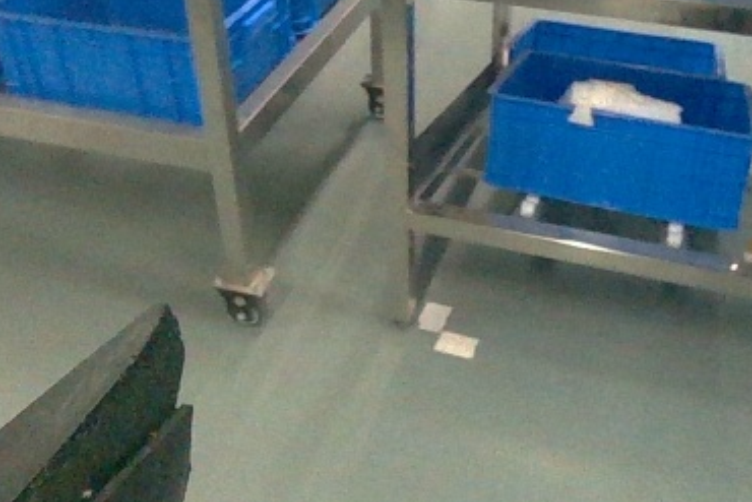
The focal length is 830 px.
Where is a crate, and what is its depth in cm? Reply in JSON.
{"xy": [671, 171], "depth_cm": 129.1}
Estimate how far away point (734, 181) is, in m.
1.266
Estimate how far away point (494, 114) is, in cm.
134.3
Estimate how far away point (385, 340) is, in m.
1.457
